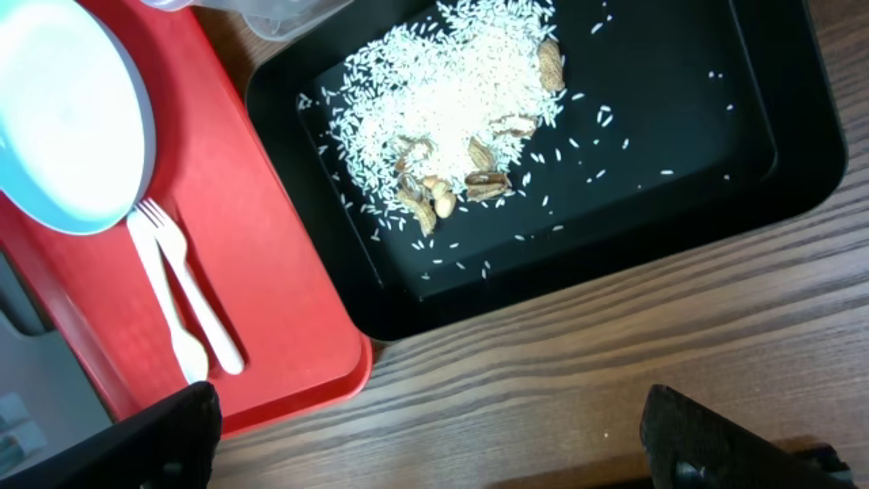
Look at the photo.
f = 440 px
For the arm to point straight at the black tray at (755,156), its up/down shift in the gripper's own frame is 0.7 inches up.
The arm's lateral step to align the jaws with the black tray at (755,156) is 6.8 inches to the right.
With the gripper as reference, the white utensil at (167,231) sits to the left.
The forward offset of the white utensil at (167,231) from the gripper's fingertips along the gripper's pointing direction is 9.8 inches.
Looking through the camera, the black tray at (755,156) is about 9.2 inches away.
